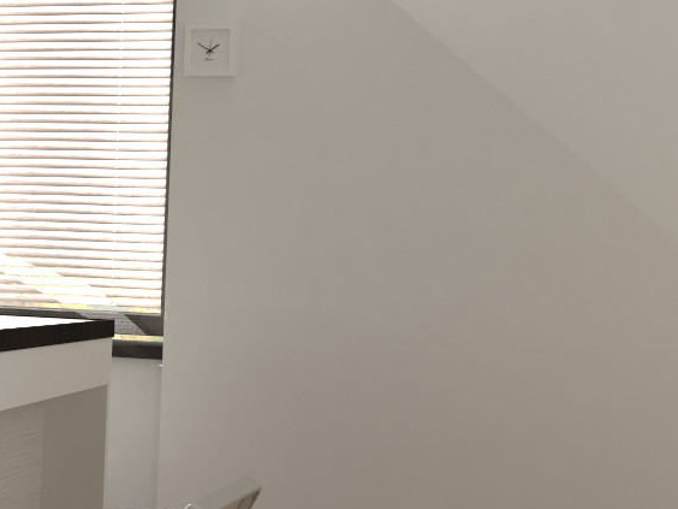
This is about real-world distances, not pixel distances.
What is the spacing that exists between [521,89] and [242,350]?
4.18ft

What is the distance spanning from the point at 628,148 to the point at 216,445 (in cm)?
168

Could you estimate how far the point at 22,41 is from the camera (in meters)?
4.14

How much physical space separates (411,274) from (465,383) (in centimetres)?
40

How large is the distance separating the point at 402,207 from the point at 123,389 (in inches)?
47.9

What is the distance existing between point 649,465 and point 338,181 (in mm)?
1358

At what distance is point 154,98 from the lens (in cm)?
1439

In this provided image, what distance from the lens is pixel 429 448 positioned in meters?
3.55

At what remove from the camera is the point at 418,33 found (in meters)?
3.59

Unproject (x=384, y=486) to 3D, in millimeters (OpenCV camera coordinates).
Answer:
(150, 778, 3571)

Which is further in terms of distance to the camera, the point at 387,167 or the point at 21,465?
the point at 387,167

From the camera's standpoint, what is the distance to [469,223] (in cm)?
355

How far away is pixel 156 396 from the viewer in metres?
3.82

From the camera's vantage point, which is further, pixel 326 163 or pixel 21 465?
pixel 326 163

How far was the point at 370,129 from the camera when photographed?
361 centimetres

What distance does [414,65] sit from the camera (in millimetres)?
3593

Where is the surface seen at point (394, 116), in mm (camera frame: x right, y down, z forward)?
(185, -461, 3599)

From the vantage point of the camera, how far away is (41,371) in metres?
2.71

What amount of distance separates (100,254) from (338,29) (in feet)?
4.18

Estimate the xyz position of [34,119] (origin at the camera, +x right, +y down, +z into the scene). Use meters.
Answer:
(-1.20, -0.53, 4.14)

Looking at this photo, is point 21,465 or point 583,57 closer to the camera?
point 21,465
